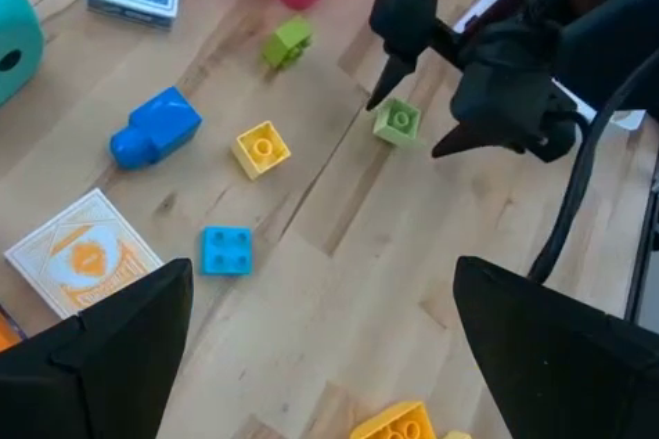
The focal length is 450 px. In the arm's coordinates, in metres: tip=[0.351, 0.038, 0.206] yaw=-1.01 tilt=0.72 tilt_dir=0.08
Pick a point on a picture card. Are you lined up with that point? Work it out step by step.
Picture card: at (83, 255)
Spot straight below the gripper: (180, 307)
Offset right in the picture ≈ -0.064 m
Offset up in the picture ≈ 0.030 m
Picture right, in the arm's axes = (cos(yaw), sin(yaw)) = (cos(-1.01), sin(-1.01)) = (0.532, -0.847)
Picture up, in the arm's axes = (-sin(yaw), cos(yaw)) = (0.847, 0.532)
Move = offset right × picture right + offset up × picture up = -0.064 × (0.532, -0.847) + 0.030 × (0.847, 0.532) = (-0.009, 0.070) m
Target = tip + move = (0.351, 0.038) + (-0.009, 0.070) = (0.342, 0.108) m
Distance to move = √((-0.009)² + 0.070²) = 0.071 m
Lined up (within 0.02 m)? 0.071 ≥ 0.02, so no
